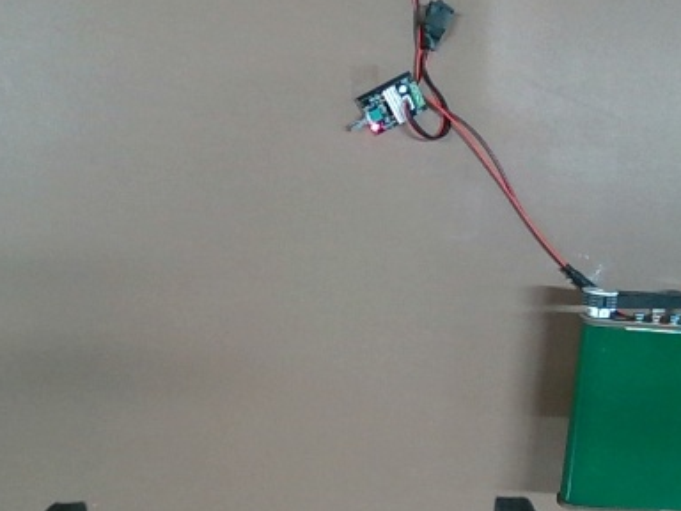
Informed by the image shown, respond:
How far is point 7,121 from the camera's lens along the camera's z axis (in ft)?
1.85

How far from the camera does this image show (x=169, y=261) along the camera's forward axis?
587 millimetres

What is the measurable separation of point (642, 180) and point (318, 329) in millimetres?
308

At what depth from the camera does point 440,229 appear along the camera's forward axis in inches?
23.26

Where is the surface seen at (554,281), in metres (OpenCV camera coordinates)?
(0.186, 0.022, 0.600)

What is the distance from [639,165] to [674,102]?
2.39 inches

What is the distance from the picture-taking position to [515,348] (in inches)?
23.89

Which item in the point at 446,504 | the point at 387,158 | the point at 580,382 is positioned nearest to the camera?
the point at 580,382

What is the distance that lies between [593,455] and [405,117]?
0.31m

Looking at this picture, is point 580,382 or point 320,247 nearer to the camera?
point 580,382

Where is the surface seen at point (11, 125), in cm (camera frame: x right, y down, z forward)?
(-27.3, -10.8, 56.6)

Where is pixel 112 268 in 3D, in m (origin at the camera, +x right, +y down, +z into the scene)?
(-0.195, 0.011, 0.586)

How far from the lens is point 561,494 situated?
56.1cm

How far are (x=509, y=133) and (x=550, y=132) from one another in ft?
0.12

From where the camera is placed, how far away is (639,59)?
0.58 metres

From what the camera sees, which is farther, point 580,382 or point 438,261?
point 438,261

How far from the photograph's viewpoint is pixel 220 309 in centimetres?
59.3

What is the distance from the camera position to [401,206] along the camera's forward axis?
1.926 ft

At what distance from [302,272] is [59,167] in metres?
0.22

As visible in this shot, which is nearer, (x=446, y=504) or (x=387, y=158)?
(x=387, y=158)

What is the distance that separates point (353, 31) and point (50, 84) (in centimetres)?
25.4

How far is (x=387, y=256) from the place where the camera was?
0.59 meters

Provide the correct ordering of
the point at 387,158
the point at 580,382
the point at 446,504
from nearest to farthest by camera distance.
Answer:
the point at 580,382 < the point at 387,158 < the point at 446,504
